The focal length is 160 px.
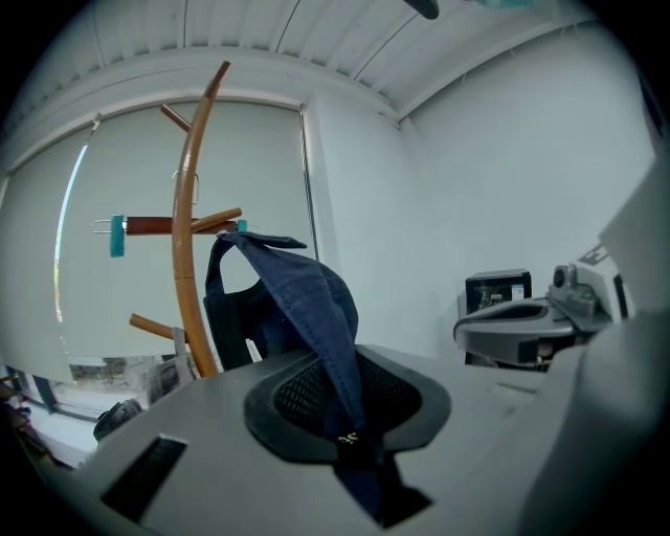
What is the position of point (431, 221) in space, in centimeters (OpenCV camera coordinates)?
(85.4, -40.2, 126.8)

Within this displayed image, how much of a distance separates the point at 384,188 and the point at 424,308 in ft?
3.067

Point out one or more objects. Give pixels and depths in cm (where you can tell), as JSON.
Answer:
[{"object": "navy cloth", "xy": [313, 305], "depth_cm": 9.5}, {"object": "coat stand", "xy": [186, 242]}]

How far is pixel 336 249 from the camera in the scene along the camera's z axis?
78.6 centimetres

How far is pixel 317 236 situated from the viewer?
0.948 meters

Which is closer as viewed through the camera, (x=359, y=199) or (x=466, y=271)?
(x=359, y=199)

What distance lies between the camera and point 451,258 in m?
1.160

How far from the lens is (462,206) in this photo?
105.0cm

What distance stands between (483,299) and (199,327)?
3.988 ft

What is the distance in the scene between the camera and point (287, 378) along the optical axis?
0.063 metres

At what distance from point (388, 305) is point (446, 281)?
704 mm

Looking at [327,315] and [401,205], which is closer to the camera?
[327,315]

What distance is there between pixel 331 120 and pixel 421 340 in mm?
1737

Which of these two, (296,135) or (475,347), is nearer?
(475,347)

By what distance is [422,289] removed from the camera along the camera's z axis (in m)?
1.104

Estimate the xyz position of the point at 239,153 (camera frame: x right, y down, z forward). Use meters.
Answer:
(-0.598, -0.693, 0.756)

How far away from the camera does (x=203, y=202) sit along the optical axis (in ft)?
2.135

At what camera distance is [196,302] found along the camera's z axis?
0.187 meters
